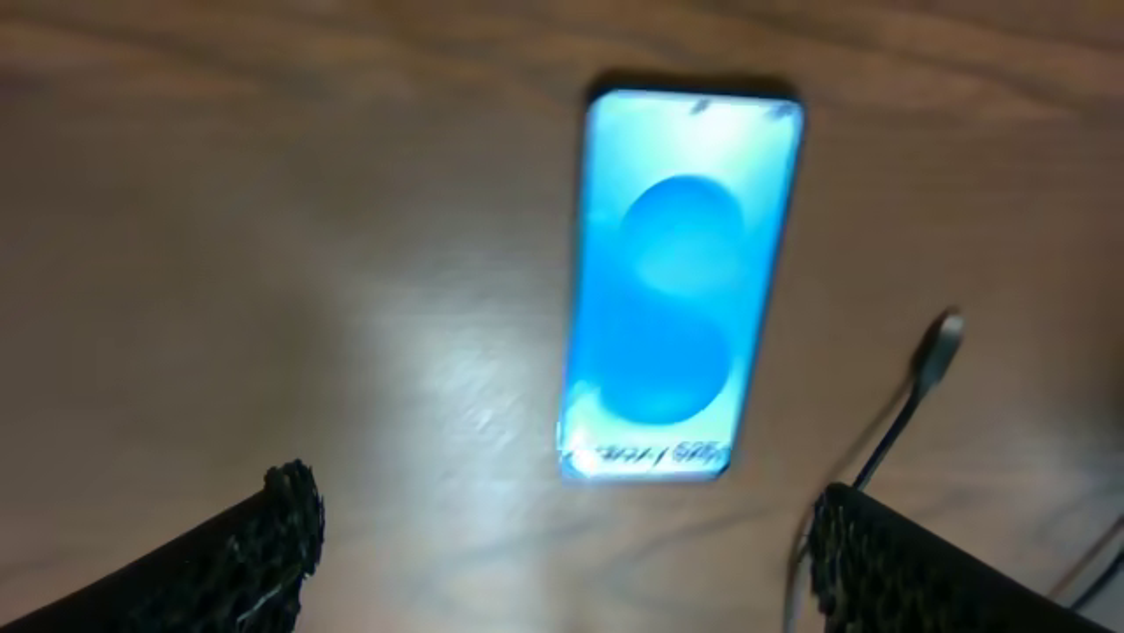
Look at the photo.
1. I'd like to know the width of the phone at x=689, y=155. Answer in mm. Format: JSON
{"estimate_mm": 73}
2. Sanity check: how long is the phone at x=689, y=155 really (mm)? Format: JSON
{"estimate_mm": 159}
